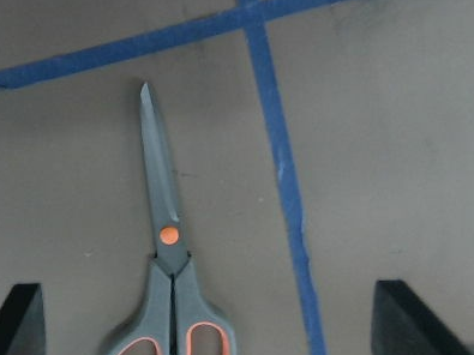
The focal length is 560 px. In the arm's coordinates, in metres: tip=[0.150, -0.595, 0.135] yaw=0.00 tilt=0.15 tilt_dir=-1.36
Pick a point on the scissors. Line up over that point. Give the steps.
Scissors: at (175, 310)
Spot straight below the gripper: (188, 147)
Gap right in the picture ≈ -0.008 m
Gap up in the picture ≈ -0.091 m
Picture right, in the arm's axes = (cos(yaw), sin(yaw)) = (cos(0.00), sin(0.00)) = (1.000, 0.000)
Picture up, in the arm's axes = (-sin(yaw), cos(yaw)) = (0.000, 1.000)
Move = gap right × picture right + gap up × picture up = -0.008 × (1.000, 0.000) + (-0.091) × (0.000, 1.000) = (-0.008, -0.091) m
New position = tip + move = (0.150, -0.595) + (-0.008, -0.091) = (0.142, -0.686) m
Distance to move = √((-0.008)² + (-0.091)²) = 0.091 m
Lined up before the move (within 0.02 m)? 0.091 ≥ 0.02, so no
